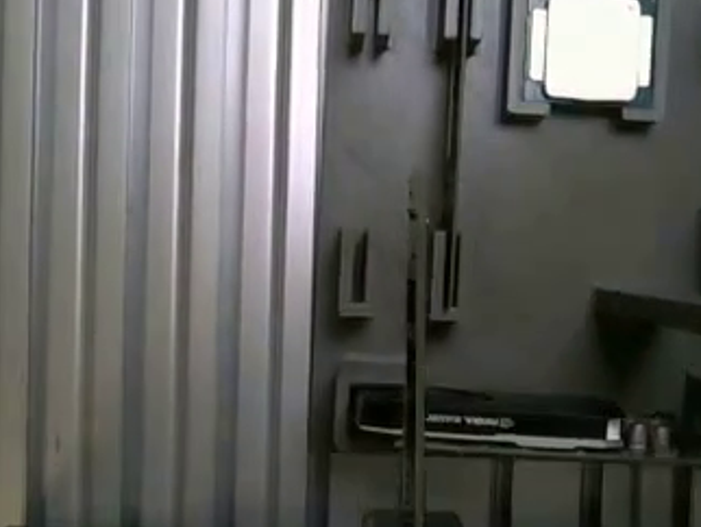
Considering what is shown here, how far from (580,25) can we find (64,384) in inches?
10.12

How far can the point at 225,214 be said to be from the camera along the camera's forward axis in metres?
0.360

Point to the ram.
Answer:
(416, 380)

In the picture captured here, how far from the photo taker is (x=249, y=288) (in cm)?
35.9

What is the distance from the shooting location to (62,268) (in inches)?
14.01

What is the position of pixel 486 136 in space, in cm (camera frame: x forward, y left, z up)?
(35.8, -5.6, 5.3)

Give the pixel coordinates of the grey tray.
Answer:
(560, 258)

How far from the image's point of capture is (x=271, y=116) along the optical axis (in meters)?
0.361

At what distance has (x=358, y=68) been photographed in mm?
358

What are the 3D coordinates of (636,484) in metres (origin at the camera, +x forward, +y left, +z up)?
(0.366, -0.123, -0.095)

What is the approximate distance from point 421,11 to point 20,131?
6.85 inches

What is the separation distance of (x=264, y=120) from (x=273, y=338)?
0.091 m

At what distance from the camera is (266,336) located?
1.177ft

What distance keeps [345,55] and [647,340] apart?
6.85 inches

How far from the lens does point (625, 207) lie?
1.181 ft

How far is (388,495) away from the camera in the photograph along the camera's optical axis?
0.359m
